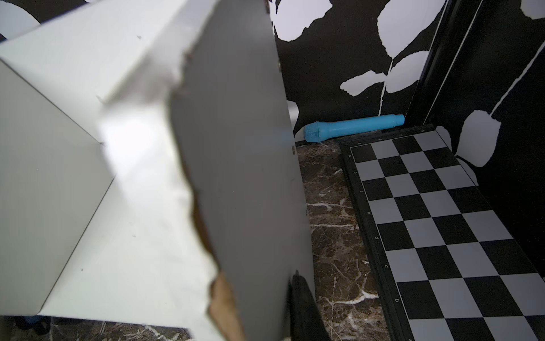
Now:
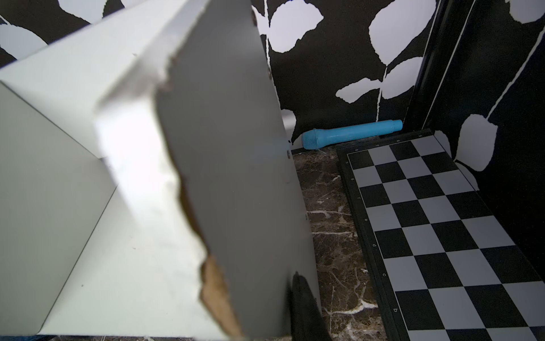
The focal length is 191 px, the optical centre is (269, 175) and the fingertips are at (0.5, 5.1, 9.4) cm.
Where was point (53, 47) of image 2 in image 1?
[50, 25]
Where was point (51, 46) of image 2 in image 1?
[48, 24]
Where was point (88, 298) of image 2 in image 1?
[87, 282]
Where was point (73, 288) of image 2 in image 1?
[72, 271]
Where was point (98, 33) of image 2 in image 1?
[98, 13]
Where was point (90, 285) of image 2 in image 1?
[89, 269]
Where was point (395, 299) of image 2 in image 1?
[397, 290]
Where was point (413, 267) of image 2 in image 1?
[414, 259]
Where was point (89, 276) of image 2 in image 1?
[88, 260]
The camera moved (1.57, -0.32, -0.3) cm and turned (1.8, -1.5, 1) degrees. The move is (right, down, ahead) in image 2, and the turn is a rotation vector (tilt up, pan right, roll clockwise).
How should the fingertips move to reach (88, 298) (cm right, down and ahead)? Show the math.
Match in image 1: (87, 282)
Lens distortion: small
With the camera's turn undone = (87, 282) rotated by (-1.8, 1.5, -1) degrees = (95, 290)
Disparity in y = 290 − 298 = -8 px, too small to triangulate
Depth ≈ 16.0 cm
Right of the camera ≈ -15.3 cm
Down from the camera ≈ 9.6 cm
From the fingertips = (right, down, depth) − fingertips = (-15.3, 9.6, 16.0) − (0.5, 5.1, 9.4) = (-15.8, 4.5, 6.6) cm
Between the fingers? no
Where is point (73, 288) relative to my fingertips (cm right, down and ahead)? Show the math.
Match in image 1: (72, 271)
Lens distortion: small, but non-square pixels can throw off triangulation
Depth ≈ 17.2 cm
Right of the camera ≈ -17.8 cm
Down from the camera ≈ 9.5 cm
From the fingertips = (right, down, depth) − fingertips = (-17.8, 9.5, 17.2) − (0.5, 5.1, 9.4) = (-18.3, 4.4, 7.8) cm
Between the fingers? no
